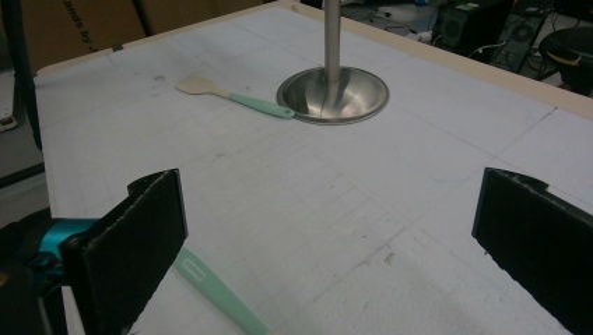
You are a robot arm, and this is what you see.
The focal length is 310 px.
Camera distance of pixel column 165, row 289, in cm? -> Around 22.0 centimetres
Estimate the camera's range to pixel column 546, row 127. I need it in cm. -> Around 32.2 centimetres
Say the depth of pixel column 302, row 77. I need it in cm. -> Around 42.7 centimetres
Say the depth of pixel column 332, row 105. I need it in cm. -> Around 37.1 centimetres
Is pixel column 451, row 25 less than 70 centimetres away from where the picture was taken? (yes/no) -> No
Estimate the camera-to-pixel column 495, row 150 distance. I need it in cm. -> Around 30.3 centimetres
